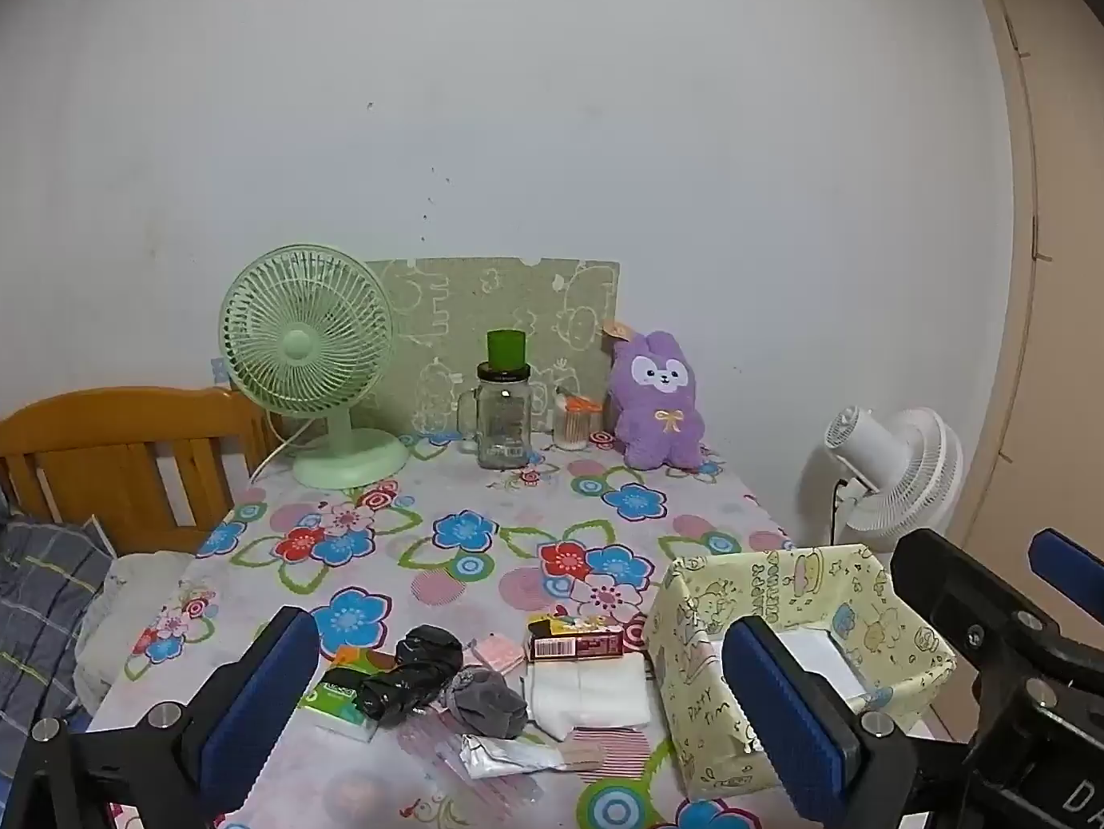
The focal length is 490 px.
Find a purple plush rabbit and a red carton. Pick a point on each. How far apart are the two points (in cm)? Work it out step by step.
Purple plush rabbit: at (653, 405), depth ≈ 68.0 cm
Red carton: at (577, 643), depth ≈ 35.3 cm
Difference across the image ≈ 26.8 cm
Depth difference = 68.0 − 35.3 = 32.7 cm
Total distance = √(difference across the image² + depth difference²) = √(26.8² + 32.7²) = 42.3 cm
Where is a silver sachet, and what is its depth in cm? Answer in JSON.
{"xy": [514, 757], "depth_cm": 26.0}
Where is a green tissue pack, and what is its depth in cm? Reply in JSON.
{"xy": [338, 701], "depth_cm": 30.6}
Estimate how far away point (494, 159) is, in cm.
62.2
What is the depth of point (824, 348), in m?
0.79
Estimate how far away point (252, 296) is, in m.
0.47
